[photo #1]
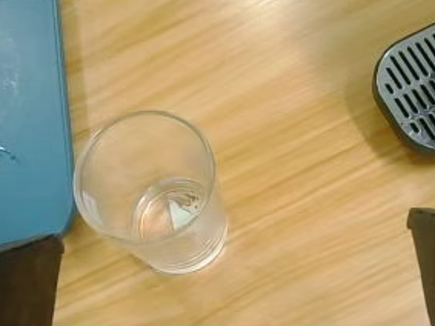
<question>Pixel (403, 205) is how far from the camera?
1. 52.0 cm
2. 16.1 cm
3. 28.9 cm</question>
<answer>3. 28.9 cm</answer>
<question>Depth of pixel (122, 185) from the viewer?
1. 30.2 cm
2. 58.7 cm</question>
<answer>1. 30.2 cm</answer>
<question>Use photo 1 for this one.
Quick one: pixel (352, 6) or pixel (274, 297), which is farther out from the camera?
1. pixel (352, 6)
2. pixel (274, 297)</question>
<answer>1. pixel (352, 6)</answer>
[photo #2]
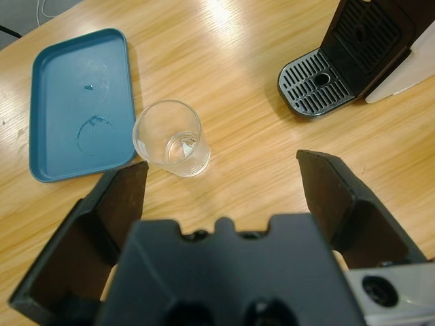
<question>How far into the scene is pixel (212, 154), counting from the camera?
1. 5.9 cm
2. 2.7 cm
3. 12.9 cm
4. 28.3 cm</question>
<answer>4. 28.3 cm</answer>
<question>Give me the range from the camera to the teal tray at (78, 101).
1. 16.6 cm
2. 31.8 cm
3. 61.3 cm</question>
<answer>2. 31.8 cm</answer>
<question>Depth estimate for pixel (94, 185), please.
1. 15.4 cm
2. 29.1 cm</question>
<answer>2. 29.1 cm</answer>
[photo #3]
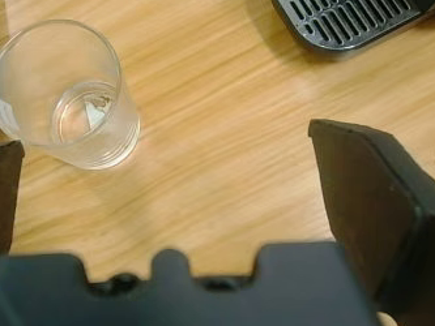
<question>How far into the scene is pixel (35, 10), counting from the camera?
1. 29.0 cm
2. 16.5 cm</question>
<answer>1. 29.0 cm</answer>
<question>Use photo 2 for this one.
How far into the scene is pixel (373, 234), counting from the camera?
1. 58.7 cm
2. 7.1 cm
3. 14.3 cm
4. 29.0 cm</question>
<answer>2. 7.1 cm</answer>
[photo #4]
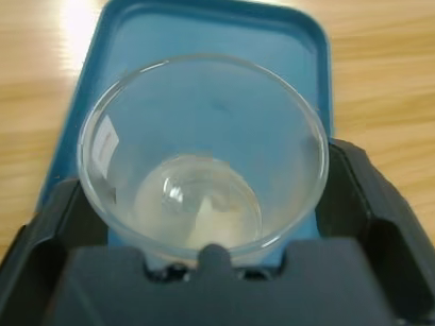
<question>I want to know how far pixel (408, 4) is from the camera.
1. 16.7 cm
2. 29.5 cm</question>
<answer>2. 29.5 cm</answer>
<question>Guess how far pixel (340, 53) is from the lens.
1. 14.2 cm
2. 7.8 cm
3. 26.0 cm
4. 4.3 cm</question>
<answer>3. 26.0 cm</answer>
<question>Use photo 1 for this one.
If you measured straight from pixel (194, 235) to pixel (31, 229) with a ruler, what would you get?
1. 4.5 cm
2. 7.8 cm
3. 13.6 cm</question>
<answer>3. 13.6 cm</answer>
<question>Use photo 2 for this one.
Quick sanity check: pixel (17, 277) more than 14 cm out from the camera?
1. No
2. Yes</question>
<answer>2. Yes</answer>
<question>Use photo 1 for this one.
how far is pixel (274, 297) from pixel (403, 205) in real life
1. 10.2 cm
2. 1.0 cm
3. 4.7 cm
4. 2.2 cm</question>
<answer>1. 10.2 cm</answer>
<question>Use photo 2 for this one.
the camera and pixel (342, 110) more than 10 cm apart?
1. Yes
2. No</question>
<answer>1. Yes</answer>
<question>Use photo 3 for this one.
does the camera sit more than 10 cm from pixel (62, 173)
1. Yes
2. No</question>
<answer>1. Yes</answer>
